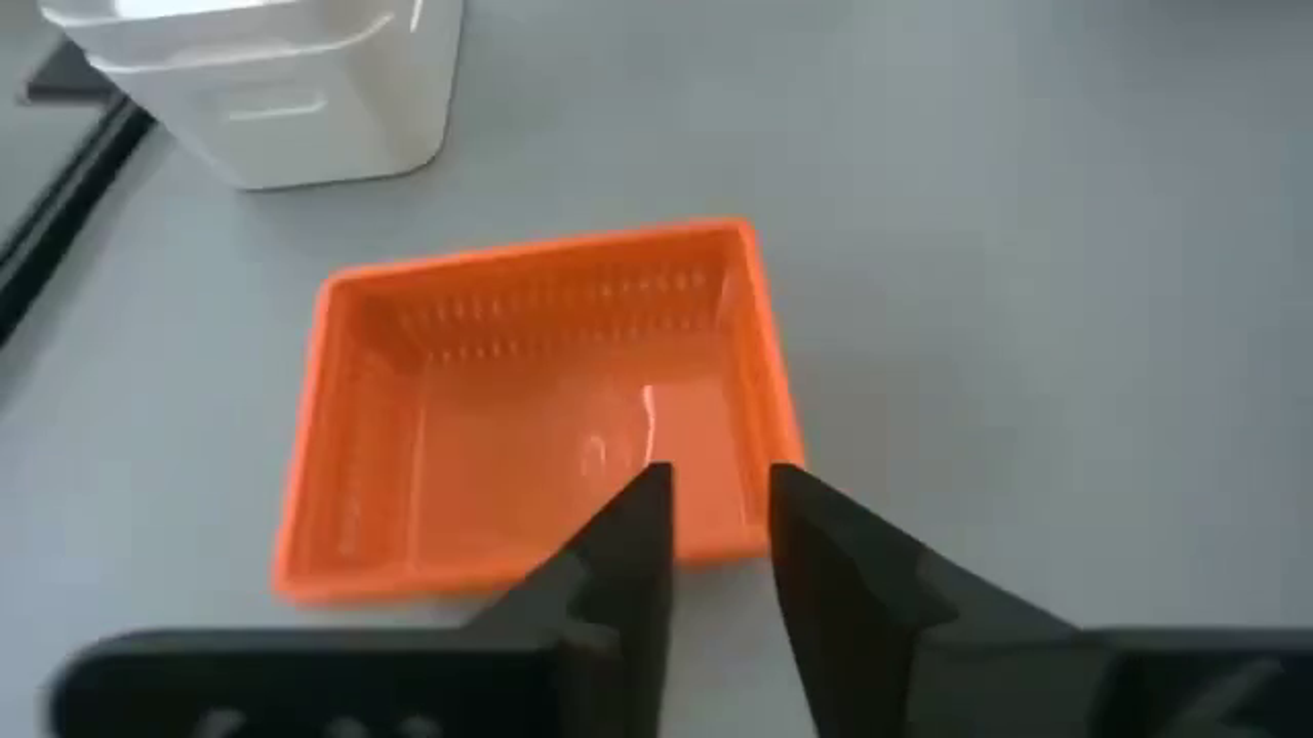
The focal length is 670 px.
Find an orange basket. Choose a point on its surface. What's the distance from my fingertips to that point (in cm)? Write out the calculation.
Where the fingertips would meet: pixel (723, 491), depth ≈ 11.0 cm
Orange basket: pixel (526, 367), depth ≈ 28.6 cm
Forward = object depth − fingertip depth = 28.6 − 11.0 = 17.6 cm
Right of the fingertips ≈ -6.8 cm
Down from the fingertips ≈ -2.2 cm
Straight-line distance = √(forward² + right² + down²) = √(17.6² + (-6.8)² + (-2.2)²) = 19.0 cm
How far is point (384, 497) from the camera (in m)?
0.245
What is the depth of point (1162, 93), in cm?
33.6
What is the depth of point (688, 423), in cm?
27.0
